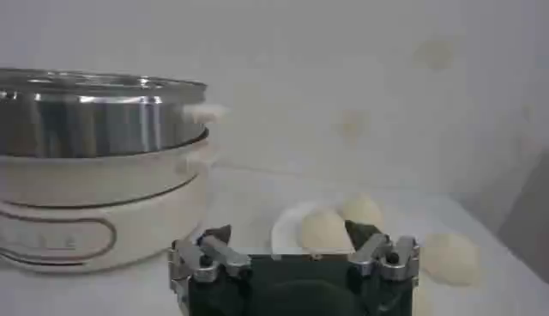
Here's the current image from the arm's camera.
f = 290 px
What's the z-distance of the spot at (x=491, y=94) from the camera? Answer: The camera is 60.5 cm from the spot at (x=491, y=94).
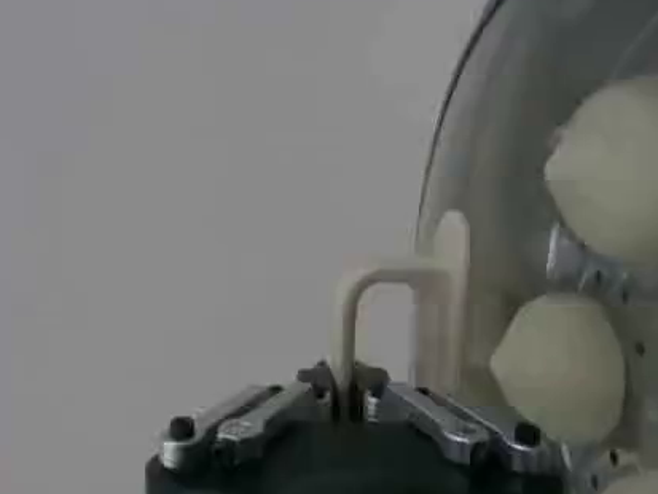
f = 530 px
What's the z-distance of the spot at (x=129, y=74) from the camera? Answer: The camera is 47.1 cm from the spot at (x=129, y=74).
